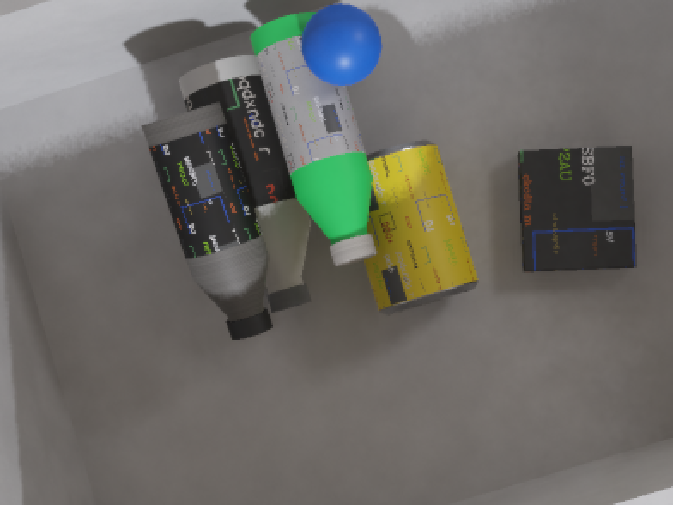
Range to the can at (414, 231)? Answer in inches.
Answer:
About 37.6 inches
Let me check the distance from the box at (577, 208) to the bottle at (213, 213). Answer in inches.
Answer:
About 10.4 inches
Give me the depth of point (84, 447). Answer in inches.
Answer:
About 41.1 inches
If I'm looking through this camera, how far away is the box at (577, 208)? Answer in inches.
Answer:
About 39.1 inches
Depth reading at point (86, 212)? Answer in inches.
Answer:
About 41.4 inches
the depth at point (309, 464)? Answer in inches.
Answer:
About 40.5 inches
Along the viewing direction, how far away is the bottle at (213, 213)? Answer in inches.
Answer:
About 36.5 inches
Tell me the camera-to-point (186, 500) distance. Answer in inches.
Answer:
About 40.8 inches
